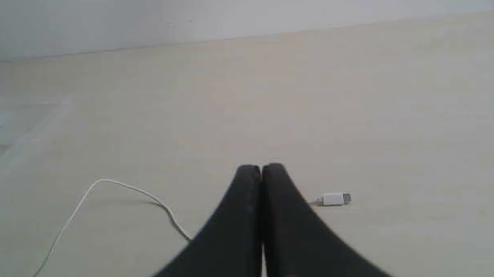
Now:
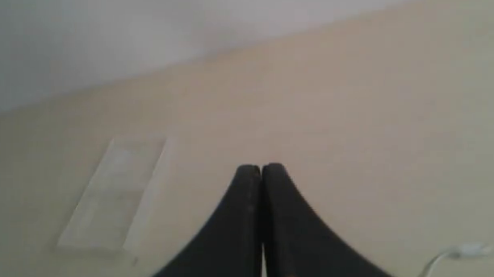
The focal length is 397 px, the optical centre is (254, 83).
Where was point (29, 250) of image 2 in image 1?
out of view
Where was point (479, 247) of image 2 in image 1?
[340, 197]
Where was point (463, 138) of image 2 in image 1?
[340, 123]
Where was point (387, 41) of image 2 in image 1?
[291, 59]
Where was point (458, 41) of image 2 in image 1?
[349, 64]
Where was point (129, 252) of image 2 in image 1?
out of view
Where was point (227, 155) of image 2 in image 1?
[114, 124]
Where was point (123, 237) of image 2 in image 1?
out of view
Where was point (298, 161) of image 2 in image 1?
[186, 131]
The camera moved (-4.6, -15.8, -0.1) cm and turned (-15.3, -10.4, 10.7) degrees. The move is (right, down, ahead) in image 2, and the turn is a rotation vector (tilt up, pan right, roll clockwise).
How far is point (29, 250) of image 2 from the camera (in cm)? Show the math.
Same point in image 1: out of view, so can't triangulate
Estimated depth ≈ 52.6 cm
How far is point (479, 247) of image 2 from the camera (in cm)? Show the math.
Same point in image 1: (340, 197)
Lens distortion: small
With the camera's turn undone = (340, 197) rotated by (15.3, 10.4, -10.7) degrees = (426, 67)
Parallax in y = 67 - 247 = -180 px
Pixels from centre = 67 - 83 = -16 px
Depth = (focal length × move down - pixels from centre × move ahead) / parallax = (397 × (-15.8) - (-16) × (-0.1)) / (-180) = (-6272.6 - 1.6) / (-180) = -6274.2 / (-180) = 34.9 cm
